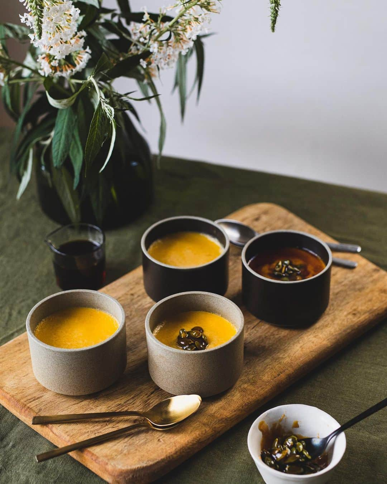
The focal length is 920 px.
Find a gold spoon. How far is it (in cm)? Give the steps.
Position in the image: (153, 415)
Edge pixels: (31, 422), (198, 406)
Size in pixels = √((198 - 31)² + (422 - 406)²) = 168 px
Actual size ≈ 13.9 cm
Distance from the camera = focal length × actual size / size in pixels = 920 × 13.9 / 168 = 76.1 cm
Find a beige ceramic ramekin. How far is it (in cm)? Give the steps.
Position in the image: (78, 359)
Edge pixels: (77, 289), (78, 394)
Size in pixels = √((78 - 77)² + (394 - 289)²) = 105 px
Actual size ≈ 8.9 cm
Distance from the camera = focal length × actual size / size in pixels = 920 × 8.9 / 105 = 78.0 cm
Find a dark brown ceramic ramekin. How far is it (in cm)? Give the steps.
Position in the image: (286, 293)
Edge pixels: (273, 231), (297, 326)
Size in pixels = √((297 - 273)² + (326 - 231)²) = 98 px
Actual size ≈ 9.0 cm
Distance from the camera = focal length × actual size / size in pixels = 920 × 9.0 / 98 = 84.5 cm
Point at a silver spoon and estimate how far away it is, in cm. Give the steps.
Position in the image: (248, 233)
Edge pixels: (215, 222), (357, 263)
Size in pixels = √((357 - 215)² + (263 - 222)²) = 148 px
Actual size ≈ 15.7 cm
Distance from the camera = focal length × actual size / size in pixels = 920 × 15.7 / 148 = 97.6 cm
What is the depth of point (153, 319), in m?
0.794
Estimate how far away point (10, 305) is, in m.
0.920
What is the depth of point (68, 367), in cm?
76.4
